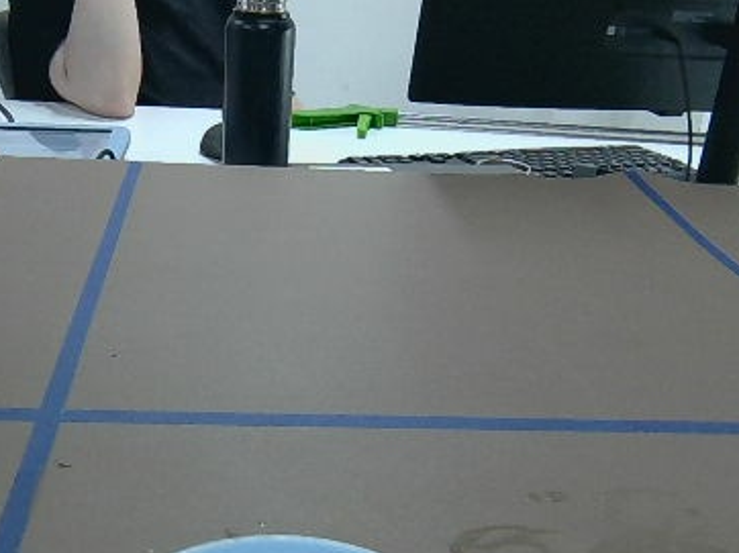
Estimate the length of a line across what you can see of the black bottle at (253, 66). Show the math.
True span ≈ 6.8 cm
Edges: (226, 66), (293, 68)
Span in the image = √((293 - 226)² + (68 - 66)²) = 67 px
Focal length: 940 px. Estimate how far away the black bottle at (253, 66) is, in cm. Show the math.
Depth = focal length × true span / span in the image = 940 × 6.8 / 67 = 95.4 cm
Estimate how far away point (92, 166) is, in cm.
72.5
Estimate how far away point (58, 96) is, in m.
1.346
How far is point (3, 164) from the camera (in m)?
0.711
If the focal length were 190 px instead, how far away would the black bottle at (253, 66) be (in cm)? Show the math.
Depth = focal length × true span / span in the image = 190 × 6.8 / 67 = 19.3 cm
